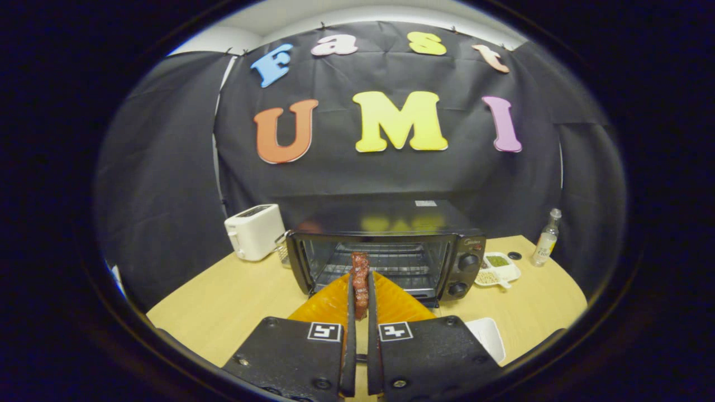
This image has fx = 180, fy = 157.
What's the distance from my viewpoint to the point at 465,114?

Close to 54.8 cm.

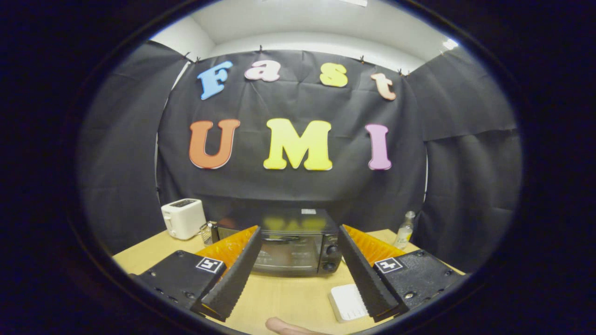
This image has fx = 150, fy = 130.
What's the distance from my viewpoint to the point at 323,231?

Close to 34.7 cm.

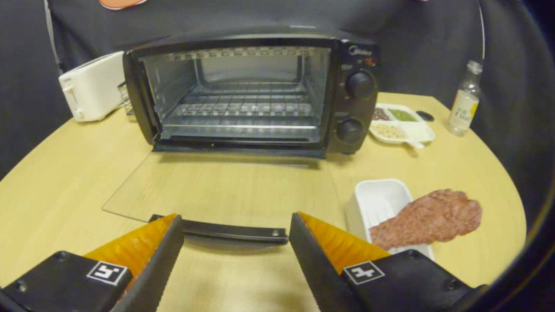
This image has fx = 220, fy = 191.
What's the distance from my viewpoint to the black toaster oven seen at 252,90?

Close to 47.5 cm.

